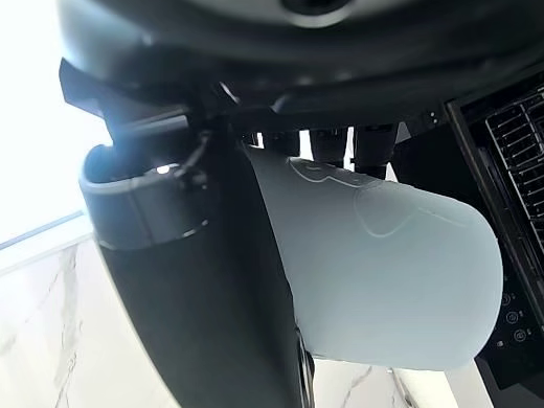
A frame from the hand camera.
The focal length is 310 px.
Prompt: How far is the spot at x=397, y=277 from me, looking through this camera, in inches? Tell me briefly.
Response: The depth of the spot at x=397, y=277 is 3.7 in.

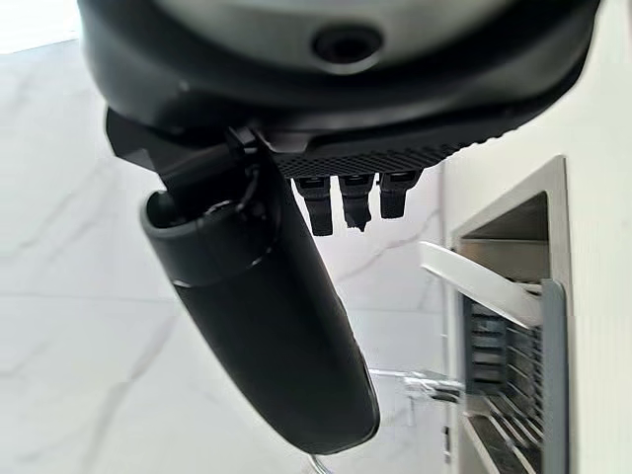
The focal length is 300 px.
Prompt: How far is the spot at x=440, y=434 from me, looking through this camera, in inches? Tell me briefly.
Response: The depth of the spot at x=440, y=434 is 23.7 in.

